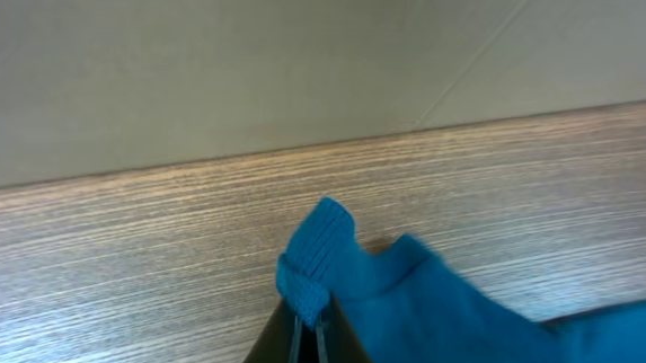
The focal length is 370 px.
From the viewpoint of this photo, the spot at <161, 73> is fifteen centimetres away.
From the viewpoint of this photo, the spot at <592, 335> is twenty-two centimetres away.
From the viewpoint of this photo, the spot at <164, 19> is twelve centimetres away.
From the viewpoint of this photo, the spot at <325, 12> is fourteen centimetres away.
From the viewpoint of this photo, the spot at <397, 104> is twenty-two centimetres away.
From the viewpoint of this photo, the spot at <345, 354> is six centimetres away.
